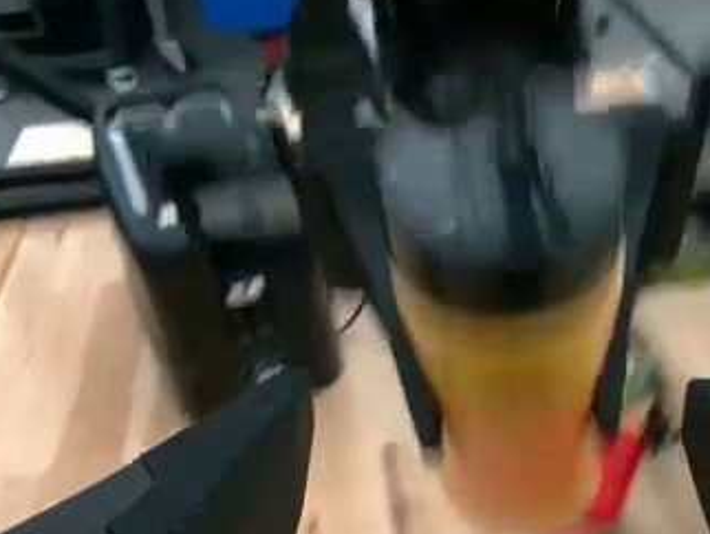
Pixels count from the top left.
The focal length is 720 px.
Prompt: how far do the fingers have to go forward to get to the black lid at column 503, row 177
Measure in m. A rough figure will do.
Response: 0.02 meters

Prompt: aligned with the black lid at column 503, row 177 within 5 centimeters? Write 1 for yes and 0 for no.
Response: 1

